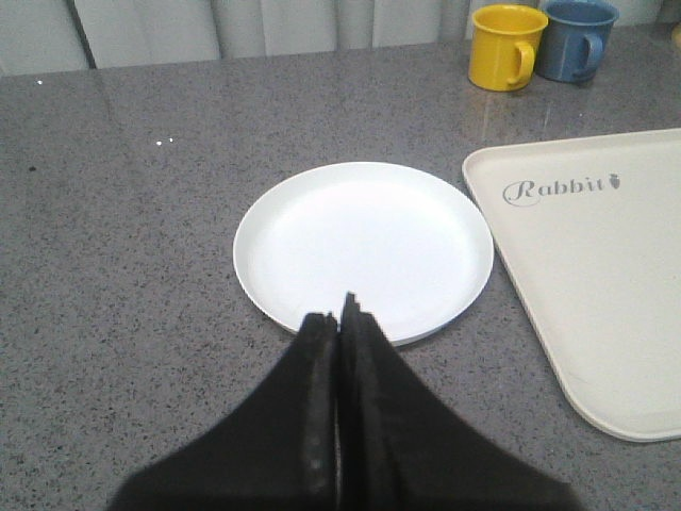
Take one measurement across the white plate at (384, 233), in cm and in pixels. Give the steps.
Real size ~ 18.4 cm
Edges: (237, 233), (491, 267)
Apparent size = sqrt((491 - 237)**2 + (267 - 233)**2) = 256 px
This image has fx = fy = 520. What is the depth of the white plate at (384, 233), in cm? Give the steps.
Distance from the camera = focal length * real size / apparent size = 520 * 18.4 / 256 = 37.4 cm
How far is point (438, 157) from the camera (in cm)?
48.5
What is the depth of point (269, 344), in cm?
33.7
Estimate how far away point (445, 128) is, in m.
0.52
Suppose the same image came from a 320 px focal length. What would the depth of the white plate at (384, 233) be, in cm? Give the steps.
Distance from the camera = focal length * real size / apparent size = 320 * 18.4 / 256 = 23.0 cm
